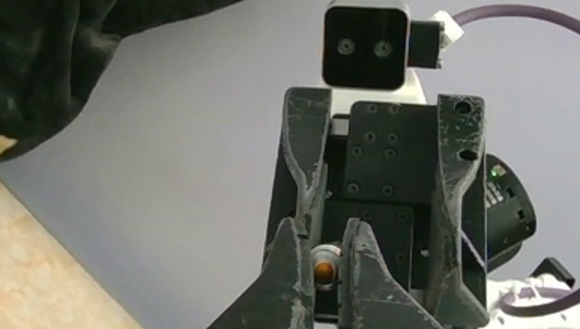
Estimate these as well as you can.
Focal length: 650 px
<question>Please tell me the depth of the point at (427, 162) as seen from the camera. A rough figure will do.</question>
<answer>29cm</answer>
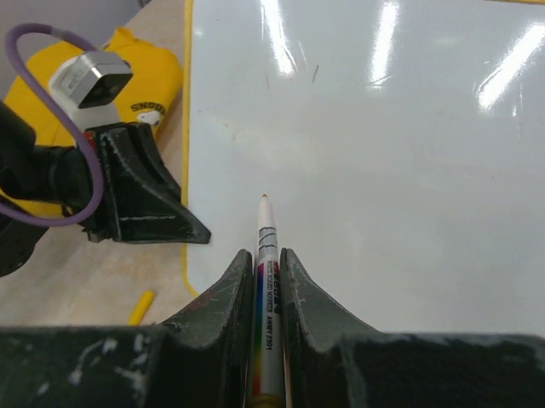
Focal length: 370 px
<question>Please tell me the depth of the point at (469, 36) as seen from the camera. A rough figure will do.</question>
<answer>20cm</answer>
